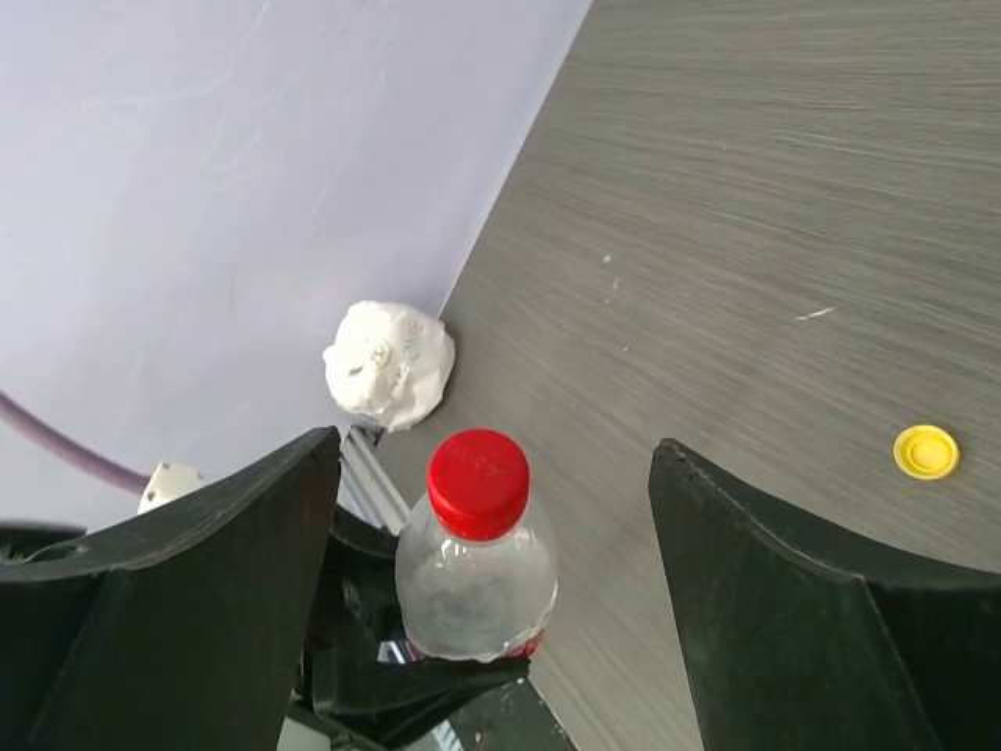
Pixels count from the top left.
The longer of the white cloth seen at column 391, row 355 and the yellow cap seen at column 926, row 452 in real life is the white cloth.
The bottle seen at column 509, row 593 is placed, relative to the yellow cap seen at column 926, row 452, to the left in this shot.
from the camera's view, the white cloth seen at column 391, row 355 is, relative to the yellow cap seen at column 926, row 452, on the left.
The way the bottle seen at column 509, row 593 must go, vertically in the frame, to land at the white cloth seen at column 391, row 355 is up.
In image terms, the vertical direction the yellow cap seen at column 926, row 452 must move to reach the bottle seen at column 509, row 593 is down.
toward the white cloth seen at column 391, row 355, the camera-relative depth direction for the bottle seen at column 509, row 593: farther
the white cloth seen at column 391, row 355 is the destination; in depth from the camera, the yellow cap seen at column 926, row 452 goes farther
